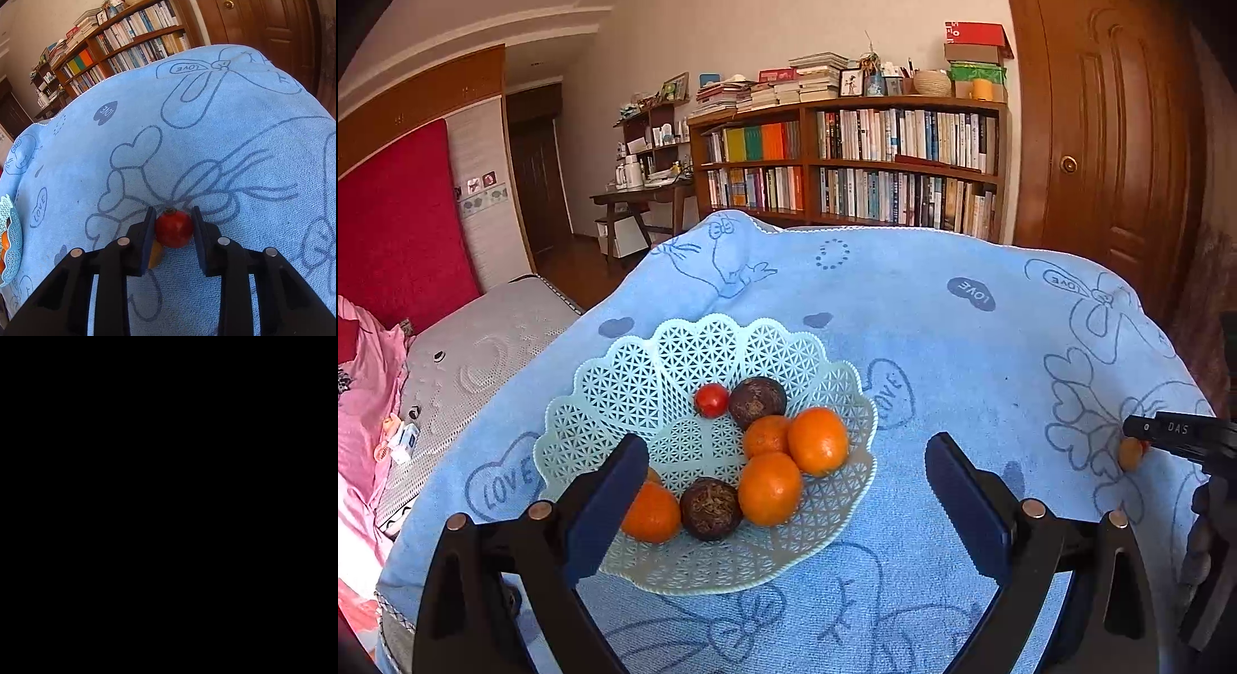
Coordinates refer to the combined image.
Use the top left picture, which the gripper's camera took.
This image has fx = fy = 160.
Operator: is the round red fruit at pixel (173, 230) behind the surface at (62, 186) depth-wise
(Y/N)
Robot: N.
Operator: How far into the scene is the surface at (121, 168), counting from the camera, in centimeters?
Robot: 18.6
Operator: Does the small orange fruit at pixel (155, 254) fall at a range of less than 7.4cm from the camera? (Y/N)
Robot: N.
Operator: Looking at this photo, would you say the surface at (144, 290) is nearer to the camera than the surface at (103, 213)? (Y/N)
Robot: Y.
